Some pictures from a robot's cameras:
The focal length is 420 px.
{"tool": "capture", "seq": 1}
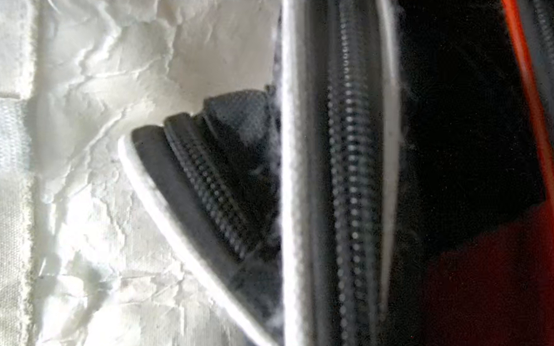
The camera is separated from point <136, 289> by 165 millimeters.
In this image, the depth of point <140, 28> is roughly 141 millimeters.
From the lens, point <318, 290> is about 74 millimeters away.
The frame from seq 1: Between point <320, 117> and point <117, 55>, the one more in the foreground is point <320, 117>.
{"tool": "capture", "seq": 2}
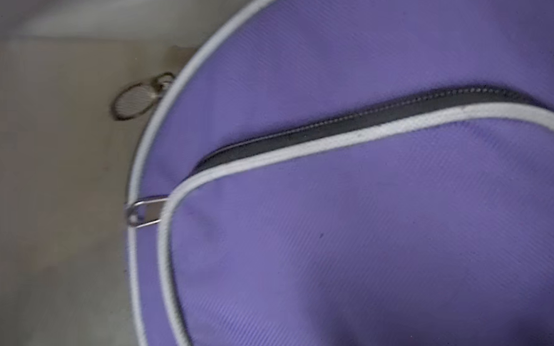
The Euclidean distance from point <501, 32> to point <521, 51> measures 8 millimeters.
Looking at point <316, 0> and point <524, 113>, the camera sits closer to point <524, 113>.
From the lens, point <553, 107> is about 111 millimeters away.
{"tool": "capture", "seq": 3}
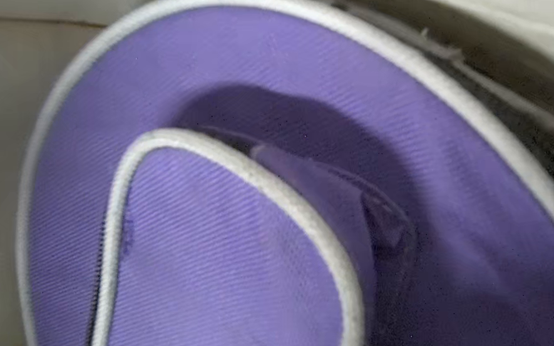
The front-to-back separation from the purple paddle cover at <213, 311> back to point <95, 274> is 31 millimeters.
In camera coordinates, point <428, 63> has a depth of 80 millimeters.
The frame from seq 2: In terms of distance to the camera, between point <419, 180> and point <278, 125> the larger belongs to point <278, 125>.
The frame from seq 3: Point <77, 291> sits 160 millimeters from the camera.
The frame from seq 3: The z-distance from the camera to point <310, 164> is 99 millimeters.
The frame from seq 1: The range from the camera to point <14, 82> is 141 millimeters.
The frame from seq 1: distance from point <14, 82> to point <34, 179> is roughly 34 millimeters
